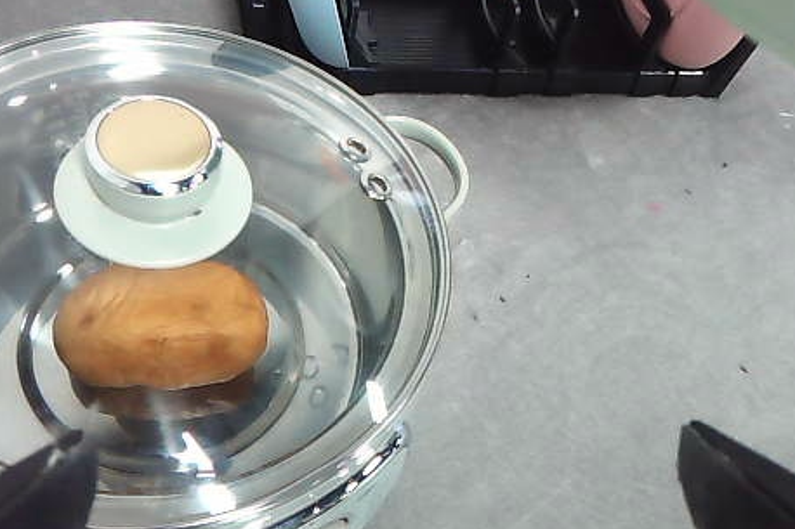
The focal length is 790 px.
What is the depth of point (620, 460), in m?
0.466
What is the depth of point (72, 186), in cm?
28.7
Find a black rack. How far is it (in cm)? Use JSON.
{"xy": [474, 33], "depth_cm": 65.3}
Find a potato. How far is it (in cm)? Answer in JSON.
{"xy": [186, 326], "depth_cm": 34.8}
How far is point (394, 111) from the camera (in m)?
0.592
